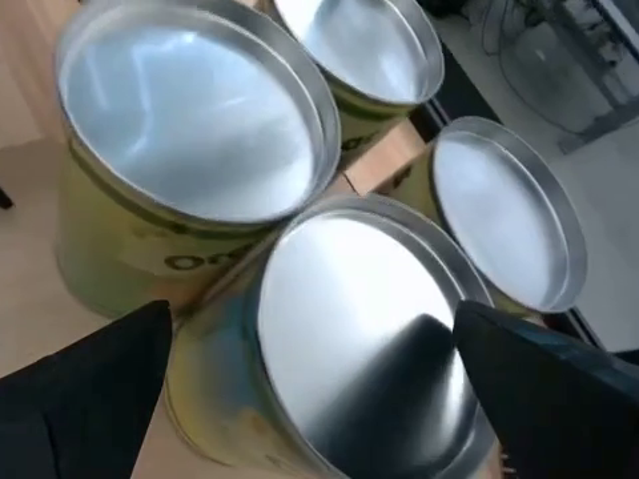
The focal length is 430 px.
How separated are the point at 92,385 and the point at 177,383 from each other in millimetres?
71

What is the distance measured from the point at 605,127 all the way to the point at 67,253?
9.901 ft

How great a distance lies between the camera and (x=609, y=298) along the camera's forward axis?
2.166 metres

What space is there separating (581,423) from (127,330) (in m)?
0.081

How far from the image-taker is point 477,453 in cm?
9.9

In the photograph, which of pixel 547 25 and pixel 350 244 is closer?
pixel 350 244

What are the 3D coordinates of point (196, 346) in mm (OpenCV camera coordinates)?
(-34, 29, 115)

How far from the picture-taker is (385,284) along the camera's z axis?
0.104 meters

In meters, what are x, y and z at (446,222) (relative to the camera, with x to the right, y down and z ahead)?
(0.035, -0.005, 0.123)

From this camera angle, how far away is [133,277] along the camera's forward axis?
11.4 cm

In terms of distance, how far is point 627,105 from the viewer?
2.479m

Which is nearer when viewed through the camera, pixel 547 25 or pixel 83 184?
pixel 83 184

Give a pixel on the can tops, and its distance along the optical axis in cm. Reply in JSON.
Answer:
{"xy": [369, 319], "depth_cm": 9.8}

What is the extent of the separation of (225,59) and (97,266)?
0.067m

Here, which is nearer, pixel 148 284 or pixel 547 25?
pixel 148 284

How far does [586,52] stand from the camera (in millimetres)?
2622

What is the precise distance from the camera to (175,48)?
3.90 inches

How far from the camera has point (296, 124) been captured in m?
0.109
